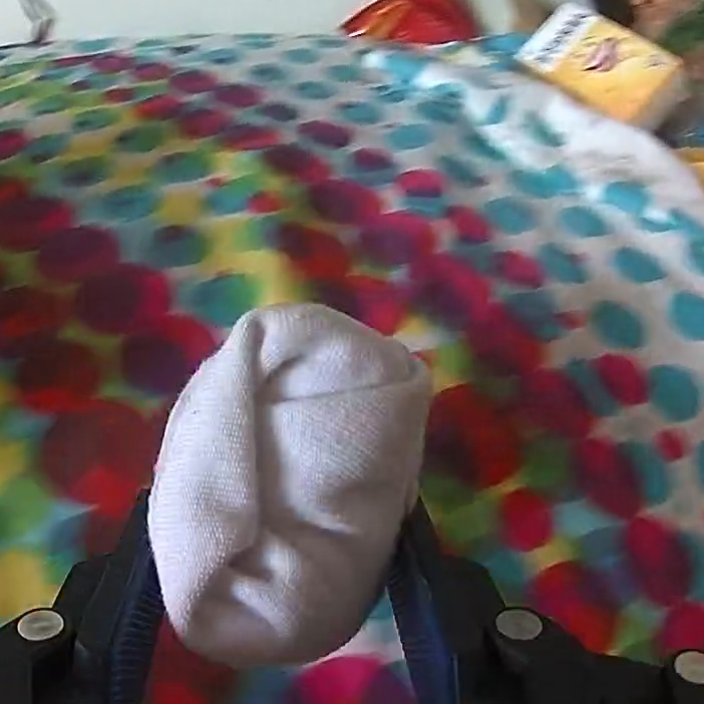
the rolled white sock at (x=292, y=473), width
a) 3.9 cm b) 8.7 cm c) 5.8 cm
a
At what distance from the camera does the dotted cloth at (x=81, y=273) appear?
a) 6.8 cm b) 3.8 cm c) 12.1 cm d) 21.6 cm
d
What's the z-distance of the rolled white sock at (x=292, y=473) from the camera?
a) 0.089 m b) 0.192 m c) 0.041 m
a
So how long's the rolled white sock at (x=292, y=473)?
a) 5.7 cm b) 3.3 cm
a
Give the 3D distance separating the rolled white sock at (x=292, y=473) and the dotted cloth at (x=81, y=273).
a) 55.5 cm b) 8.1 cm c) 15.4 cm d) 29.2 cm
c
